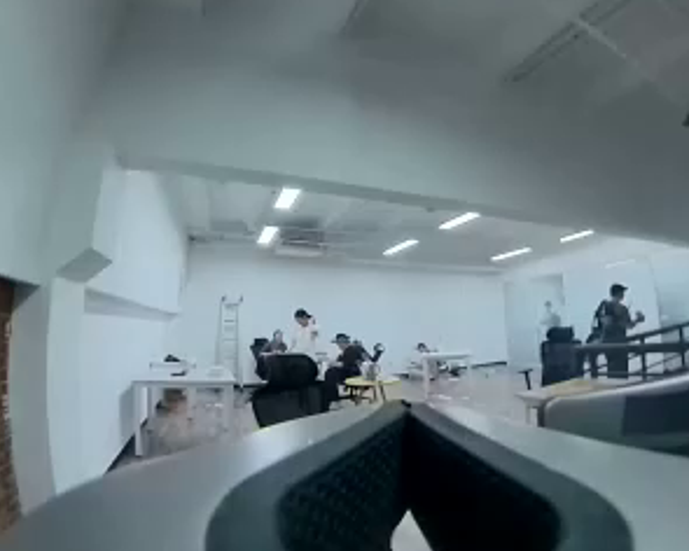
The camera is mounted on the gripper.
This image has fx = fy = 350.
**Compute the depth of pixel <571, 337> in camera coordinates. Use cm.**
351.3 cm.

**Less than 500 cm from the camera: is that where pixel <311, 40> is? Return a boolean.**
True

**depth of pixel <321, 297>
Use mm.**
6631 mm.

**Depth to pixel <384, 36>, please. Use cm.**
233.1 cm.

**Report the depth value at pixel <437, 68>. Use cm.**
248.4 cm.

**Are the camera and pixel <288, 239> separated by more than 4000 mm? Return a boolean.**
True

